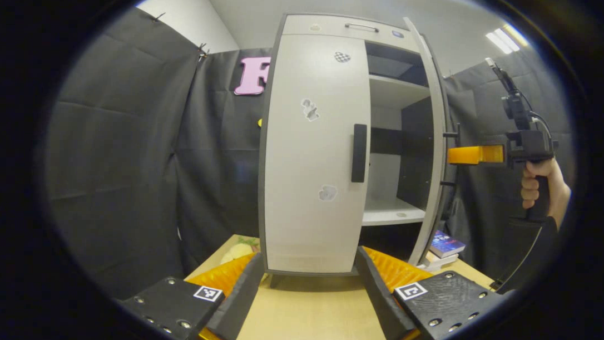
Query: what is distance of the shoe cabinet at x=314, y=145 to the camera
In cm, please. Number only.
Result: 41.8
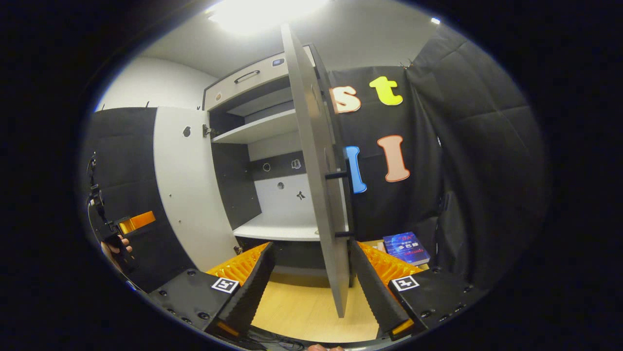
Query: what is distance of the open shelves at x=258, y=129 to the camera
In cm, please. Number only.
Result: 53.0
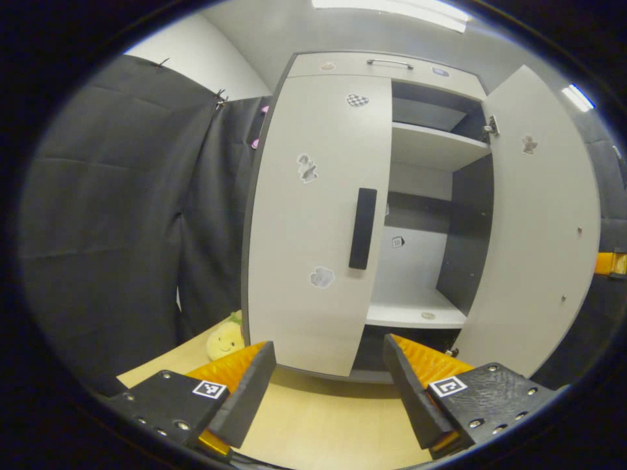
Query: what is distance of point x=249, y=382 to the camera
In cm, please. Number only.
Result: 8.2
